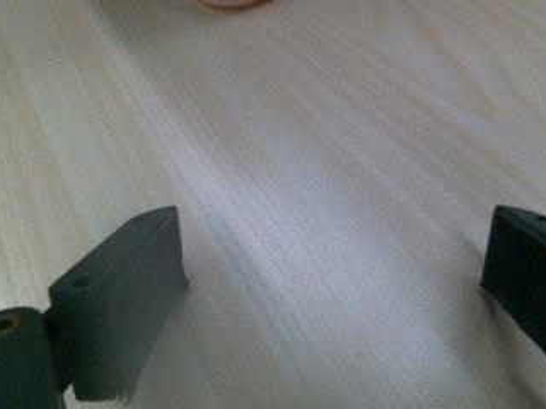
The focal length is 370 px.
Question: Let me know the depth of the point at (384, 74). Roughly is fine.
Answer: around 19 cm

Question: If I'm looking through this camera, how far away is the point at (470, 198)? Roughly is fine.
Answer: around 14 cm

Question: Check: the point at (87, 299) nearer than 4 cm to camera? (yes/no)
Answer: no

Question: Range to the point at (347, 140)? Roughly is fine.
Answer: around 17 cm

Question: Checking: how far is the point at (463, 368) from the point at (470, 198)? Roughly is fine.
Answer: around 7 cm

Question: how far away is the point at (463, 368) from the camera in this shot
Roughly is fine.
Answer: around 11 cm

